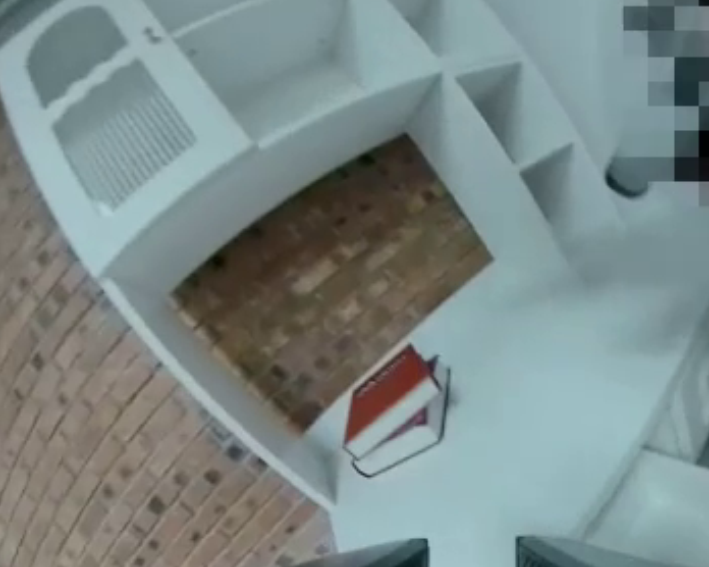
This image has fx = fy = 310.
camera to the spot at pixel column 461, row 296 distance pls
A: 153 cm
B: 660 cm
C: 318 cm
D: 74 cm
D
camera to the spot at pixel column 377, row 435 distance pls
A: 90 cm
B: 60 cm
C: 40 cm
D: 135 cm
C
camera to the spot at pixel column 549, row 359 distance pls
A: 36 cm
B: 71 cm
A
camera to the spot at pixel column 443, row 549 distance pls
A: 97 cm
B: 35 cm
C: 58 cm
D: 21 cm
D
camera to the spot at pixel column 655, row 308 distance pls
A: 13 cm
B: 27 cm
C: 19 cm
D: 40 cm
B
